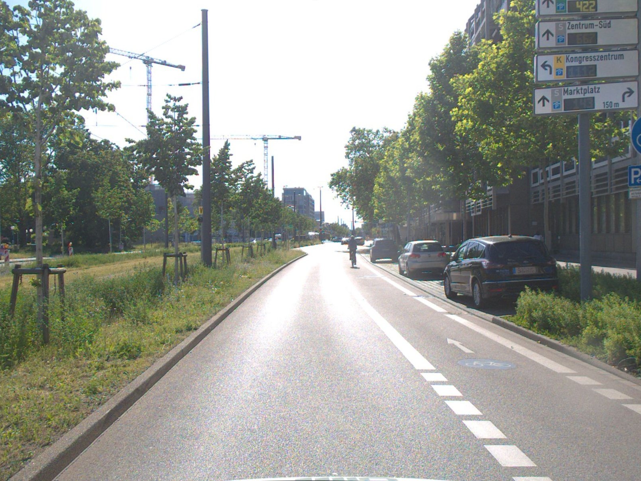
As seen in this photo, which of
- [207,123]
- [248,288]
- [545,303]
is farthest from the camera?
[207,123]

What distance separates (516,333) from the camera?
451 inches

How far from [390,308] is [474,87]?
8217 mm

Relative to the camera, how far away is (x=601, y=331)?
31.8 feet

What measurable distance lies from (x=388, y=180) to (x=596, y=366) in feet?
136

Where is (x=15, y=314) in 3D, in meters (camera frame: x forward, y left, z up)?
(9.19, 4.36, -1.01)

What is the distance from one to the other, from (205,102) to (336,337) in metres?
16.2

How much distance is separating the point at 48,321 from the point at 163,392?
309 cm

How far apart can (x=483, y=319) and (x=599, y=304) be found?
10.6 feet

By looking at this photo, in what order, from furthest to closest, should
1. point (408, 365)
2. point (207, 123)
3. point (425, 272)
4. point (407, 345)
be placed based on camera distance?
point (425, 272), point (207, 123), point (407, 345), point (408, 365)

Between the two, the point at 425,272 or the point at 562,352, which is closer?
the point at 562,352

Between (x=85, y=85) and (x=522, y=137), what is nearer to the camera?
(x=85, y=85)

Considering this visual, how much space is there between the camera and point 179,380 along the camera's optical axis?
708 cm

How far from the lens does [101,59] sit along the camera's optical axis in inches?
376

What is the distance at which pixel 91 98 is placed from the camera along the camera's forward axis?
9.20 meters

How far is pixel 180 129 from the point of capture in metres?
19.1

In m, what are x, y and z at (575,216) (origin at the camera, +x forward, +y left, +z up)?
(39.91, -15.64, 1.42)

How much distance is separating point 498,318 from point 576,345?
350cm

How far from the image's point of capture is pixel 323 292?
19407 millimetres

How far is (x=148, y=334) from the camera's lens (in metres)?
9.47

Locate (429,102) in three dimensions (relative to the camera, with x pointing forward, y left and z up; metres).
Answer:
(30.03, -5.04, 6.10)

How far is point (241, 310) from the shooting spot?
1420 centimetres

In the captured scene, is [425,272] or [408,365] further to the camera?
[425,272]
